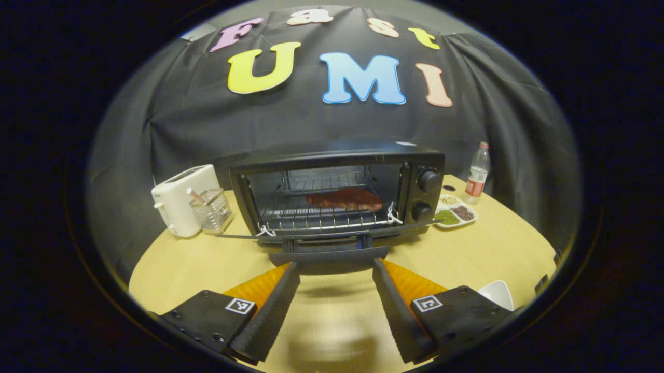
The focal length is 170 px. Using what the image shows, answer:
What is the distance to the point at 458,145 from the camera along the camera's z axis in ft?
2.146

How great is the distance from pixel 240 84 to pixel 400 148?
66.4cm

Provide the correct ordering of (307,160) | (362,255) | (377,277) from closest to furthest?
(377,277) < (362,255) < (307,160)

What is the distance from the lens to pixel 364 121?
60.0cm

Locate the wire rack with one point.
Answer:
(321, 220)

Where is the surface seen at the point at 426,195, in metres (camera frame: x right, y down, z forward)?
(0.161, 0.010, 0.251)

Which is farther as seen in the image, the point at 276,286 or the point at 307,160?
the point at 307,160

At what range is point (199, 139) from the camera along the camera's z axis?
50.2cm

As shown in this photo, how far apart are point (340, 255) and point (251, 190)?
7.42 inches

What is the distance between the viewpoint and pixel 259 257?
0.285 meters

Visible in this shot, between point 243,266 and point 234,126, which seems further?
point 234,126

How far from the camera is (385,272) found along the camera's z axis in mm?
114

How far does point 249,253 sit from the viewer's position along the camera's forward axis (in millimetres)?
296

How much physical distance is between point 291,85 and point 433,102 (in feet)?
2.145

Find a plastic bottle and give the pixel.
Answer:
(476, 173)

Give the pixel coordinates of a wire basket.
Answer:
[210,210]

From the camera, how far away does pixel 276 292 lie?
87mm

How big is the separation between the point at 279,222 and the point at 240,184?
5.39 inches

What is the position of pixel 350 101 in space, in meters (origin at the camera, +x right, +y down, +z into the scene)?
(0.071, -0.401, 0.565)

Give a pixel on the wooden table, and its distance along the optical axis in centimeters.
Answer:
(208, 259), 25.9 centimeters

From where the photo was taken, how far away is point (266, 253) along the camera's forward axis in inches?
11.73
